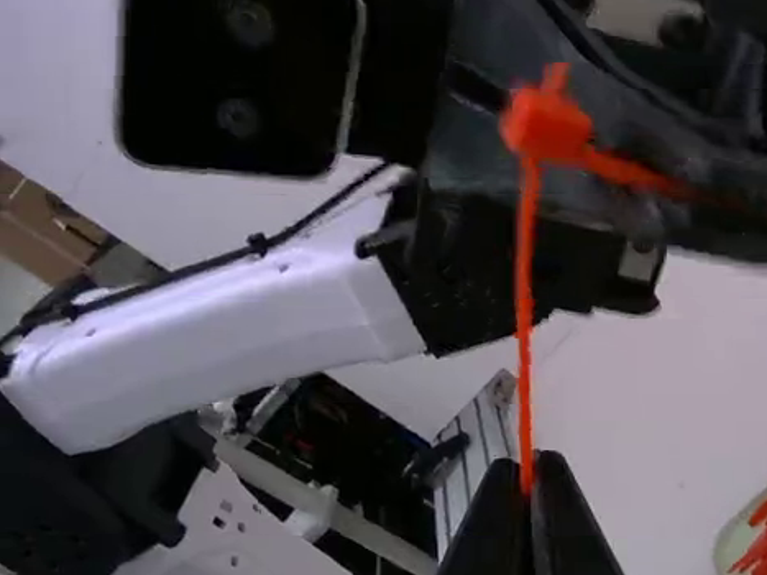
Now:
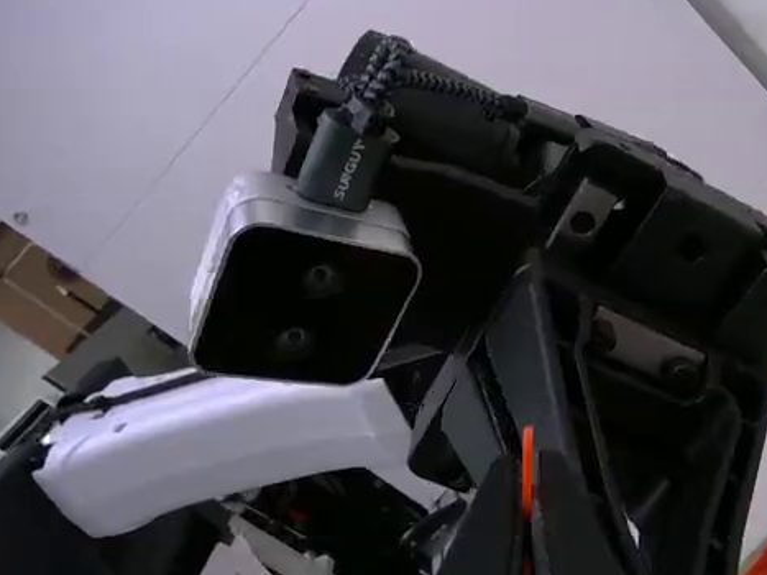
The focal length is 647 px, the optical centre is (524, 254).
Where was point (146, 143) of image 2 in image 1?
hidden
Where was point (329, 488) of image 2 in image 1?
[332, 417]
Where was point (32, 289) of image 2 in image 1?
[29, 223]
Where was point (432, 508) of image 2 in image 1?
[434, 442]
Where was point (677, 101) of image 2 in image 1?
hidden
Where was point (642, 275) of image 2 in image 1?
moved
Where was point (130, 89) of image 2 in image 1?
[104, 0]
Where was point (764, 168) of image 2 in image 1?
out of view
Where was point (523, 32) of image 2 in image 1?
out of view
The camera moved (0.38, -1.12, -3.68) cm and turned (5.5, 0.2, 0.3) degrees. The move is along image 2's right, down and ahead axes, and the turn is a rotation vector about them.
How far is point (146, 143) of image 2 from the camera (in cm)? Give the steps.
In image 1: hidden, so can't triangulate
Depth ≈ 75.7 cm
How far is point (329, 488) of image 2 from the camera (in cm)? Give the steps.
In image 1: (332, 417)
Lens distortion: small
Without the rotation = (332, 417) rotated by (-5.5, -0.2, -0.3) degrees = (325, 486)
Parallax in x = 325 − 329 = -4 px, too small to triangulate
Depth ≈ 195.0 cm
